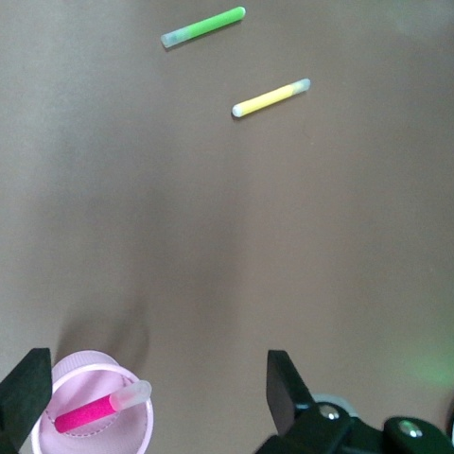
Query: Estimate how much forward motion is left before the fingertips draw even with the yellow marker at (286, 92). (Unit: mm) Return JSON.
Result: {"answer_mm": 351}
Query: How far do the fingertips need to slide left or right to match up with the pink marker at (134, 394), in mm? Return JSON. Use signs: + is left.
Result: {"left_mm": 26}
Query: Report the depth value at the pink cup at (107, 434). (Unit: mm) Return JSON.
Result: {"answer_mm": 343}
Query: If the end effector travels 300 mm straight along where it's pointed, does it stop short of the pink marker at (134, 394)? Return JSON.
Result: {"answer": false}
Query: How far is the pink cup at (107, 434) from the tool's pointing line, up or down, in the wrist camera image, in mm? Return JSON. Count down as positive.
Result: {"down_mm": 145}
